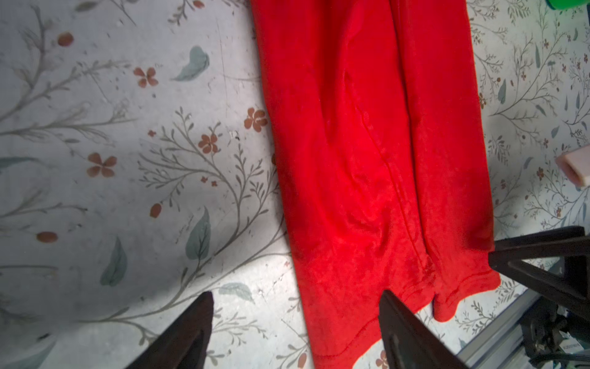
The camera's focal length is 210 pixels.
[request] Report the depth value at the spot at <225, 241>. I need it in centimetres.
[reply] 14.1
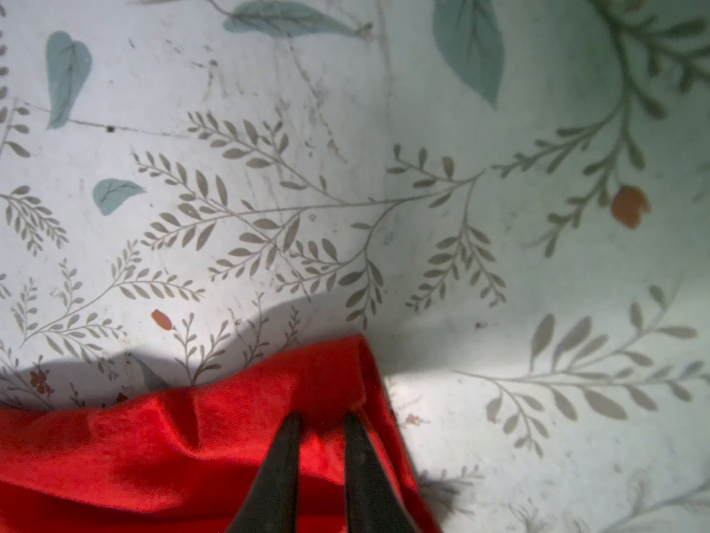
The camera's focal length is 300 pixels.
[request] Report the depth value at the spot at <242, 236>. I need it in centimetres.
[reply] 10.0
